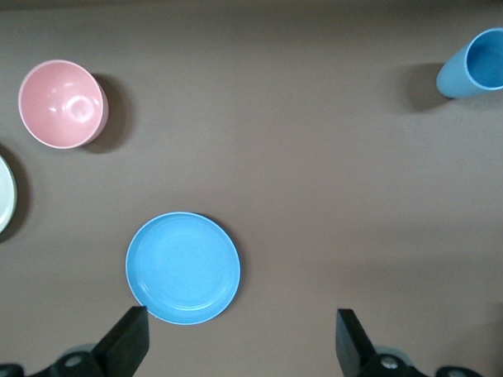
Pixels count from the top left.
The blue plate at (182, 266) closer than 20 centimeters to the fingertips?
No.
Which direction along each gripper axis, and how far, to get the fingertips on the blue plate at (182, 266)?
Left by 13.3 centimeters, down by 10.4 centimeters and forward by 39.1 centimeters.
